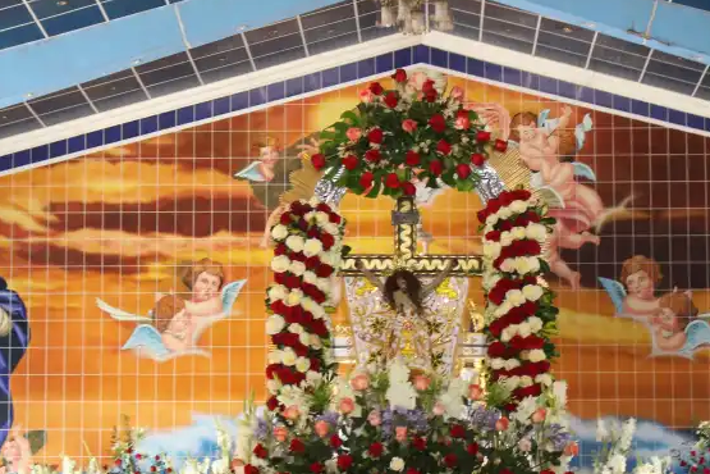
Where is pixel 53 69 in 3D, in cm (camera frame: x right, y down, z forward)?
(-264, -146, 1473)

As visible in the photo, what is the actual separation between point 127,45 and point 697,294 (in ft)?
19.2

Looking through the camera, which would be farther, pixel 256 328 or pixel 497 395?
pixel 256 328

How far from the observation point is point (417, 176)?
8426mm

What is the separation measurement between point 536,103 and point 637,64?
1115mm

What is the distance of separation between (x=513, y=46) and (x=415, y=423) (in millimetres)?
9746

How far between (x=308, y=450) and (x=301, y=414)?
41 centimetres

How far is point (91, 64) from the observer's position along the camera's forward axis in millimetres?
14701

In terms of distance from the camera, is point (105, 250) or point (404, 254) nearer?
point (404, 254)

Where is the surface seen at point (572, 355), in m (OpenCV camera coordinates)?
(2.06, 1.12, 15.86)

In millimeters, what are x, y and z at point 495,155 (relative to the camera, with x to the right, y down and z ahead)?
(738, -426, 8810)

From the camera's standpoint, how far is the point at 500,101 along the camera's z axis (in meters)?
16.5

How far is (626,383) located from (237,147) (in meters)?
4.39

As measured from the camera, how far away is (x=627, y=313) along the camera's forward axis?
1594 centimetres

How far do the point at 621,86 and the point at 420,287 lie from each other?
831 cm

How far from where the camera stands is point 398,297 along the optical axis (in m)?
8.44

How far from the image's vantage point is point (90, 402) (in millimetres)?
16024

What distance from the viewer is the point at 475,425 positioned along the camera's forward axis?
7.22m

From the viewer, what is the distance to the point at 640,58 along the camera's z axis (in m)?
15.7

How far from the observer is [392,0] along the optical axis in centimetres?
1311

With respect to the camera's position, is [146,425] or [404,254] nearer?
[404,254]
